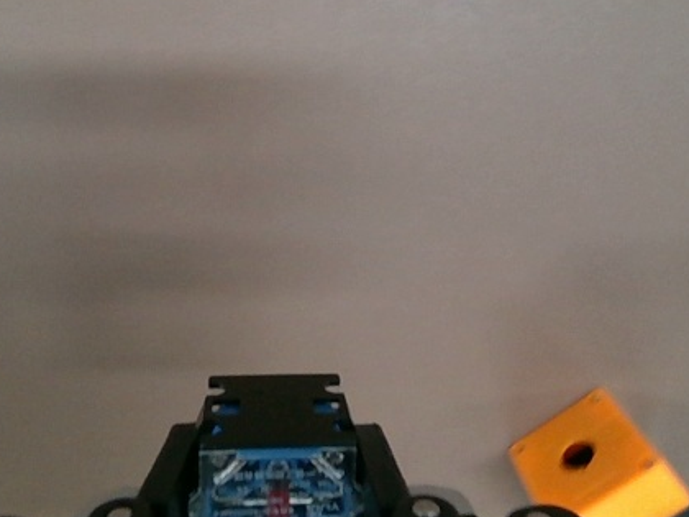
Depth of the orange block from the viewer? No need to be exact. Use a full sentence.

From the look of it, the orange block is 361 millimetres from the camera.

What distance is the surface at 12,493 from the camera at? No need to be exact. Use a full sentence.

The surface at 12,493 has a depth from the camera of 412 millimetres.

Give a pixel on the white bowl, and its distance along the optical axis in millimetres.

I can't see the white bowl here.

